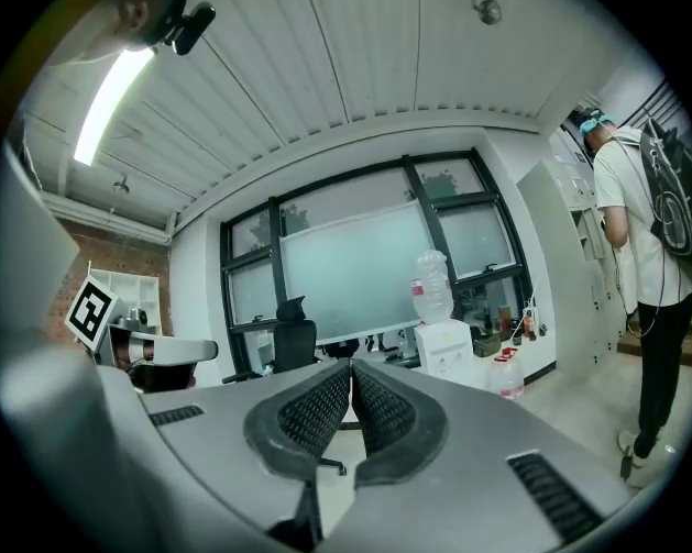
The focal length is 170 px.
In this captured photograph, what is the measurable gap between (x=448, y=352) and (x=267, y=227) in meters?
2.258

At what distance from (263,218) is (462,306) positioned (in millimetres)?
2634

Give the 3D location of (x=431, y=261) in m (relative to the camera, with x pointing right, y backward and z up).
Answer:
(0.521, -0.936, 0.095)

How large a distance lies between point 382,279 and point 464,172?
172.3 centimetres

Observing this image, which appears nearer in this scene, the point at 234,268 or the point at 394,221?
the point at 394,221

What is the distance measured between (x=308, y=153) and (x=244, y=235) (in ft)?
4.489

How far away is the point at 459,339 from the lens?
0.830 meters

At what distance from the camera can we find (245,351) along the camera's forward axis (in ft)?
6.395

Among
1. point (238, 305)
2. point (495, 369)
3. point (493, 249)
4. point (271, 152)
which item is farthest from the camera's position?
point (238, 305)

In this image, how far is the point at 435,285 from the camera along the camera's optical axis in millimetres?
933

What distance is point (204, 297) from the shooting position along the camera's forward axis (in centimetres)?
166.6

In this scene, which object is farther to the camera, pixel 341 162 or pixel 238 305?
pixel 238 305

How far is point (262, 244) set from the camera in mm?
1970

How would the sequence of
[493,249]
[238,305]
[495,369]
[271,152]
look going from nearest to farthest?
1. [495,369]
2. [493,249]
3. [271,152]
4. [238,305]

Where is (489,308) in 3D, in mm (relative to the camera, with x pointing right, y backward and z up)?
(1621, -1506, -360)

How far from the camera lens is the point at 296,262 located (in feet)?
5.991

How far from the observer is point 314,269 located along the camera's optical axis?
1772 millimetres

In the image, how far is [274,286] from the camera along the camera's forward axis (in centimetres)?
177.0

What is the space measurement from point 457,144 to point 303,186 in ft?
6.467

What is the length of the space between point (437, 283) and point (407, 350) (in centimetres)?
102.1

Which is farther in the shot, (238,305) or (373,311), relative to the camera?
(238,305)

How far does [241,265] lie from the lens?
192.5 cm

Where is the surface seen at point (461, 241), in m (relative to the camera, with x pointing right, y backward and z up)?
(1.187, -1.480, 0.367)
